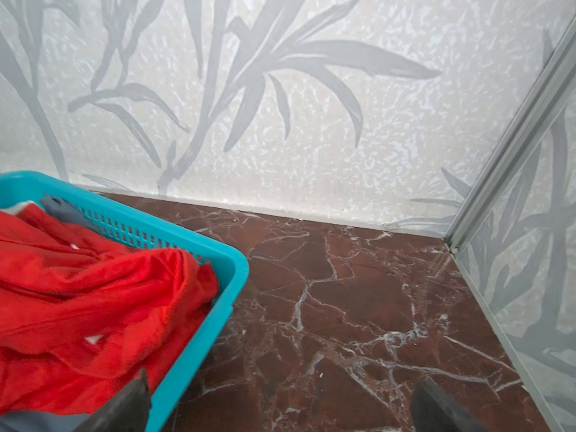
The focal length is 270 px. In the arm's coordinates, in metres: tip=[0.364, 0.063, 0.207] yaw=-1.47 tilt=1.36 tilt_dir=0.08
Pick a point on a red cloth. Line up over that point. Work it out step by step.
Red cloth: at (8, 295)
Spot straight below the gripper: below the picture
Offset right in the picture ≈ -0.159 m
Offset up in the picture ≈ 0.066 m
Picture right, in the arm's axes = (cos(yaw), sin(yaw)) = (cos(-1.47), sin(-1.47)) = (0.101, -0.995)
Picture up, in the arm's axes = (-sin(yaw), cos(yaw)) = (0.995, 0.101)
Move = offset right * picture right + offset up * picture up = -0.159 * (0.101, -0.995) + 0.066 * (0.995, 0.101) = (0.050, 0.165) m
Target = tip + move = (0.364, 0.063) + (0.050, 0.165) = (0.414, 0.228) m
Distance to move = sqrt(0.050^2 + 0.165^2) = 0.172 m
Lined up to begin with (within 0.02 m)? 0.172 >= 0.02, so no
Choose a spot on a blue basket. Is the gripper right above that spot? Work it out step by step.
Blue basket: at (130, 226)
Spot straight below the gripper: below the picture
Offset right in the picture ≈ -0.165 m
Offset up in the picture ≈ 0.218 m
Picture right, in the arm's axes = (cos(yaw), sin(yaw)) = (cos(-1.47), sin(-1.47)) = (0.101, -0.995)
Picture up, in the arm's axes = (-sin(yaw), cos(yaw)) = (0.995, 0.101)
Move = offset right * picture right + offset up * picture up = -0.165 * (0.101, -0.995) + 0.218 * (0.995, 0.101) = (0.200, 0.186) m
Target = tip + move = (0.364, 0.063) + (0.200, 0.186) = (0.564, 0.249) m
Distance to move = sqrt(0.200^2 + 0.186^2) = 0.273 m
Lined up (within 0.02 m)? 0.273 >= 0.02, so no
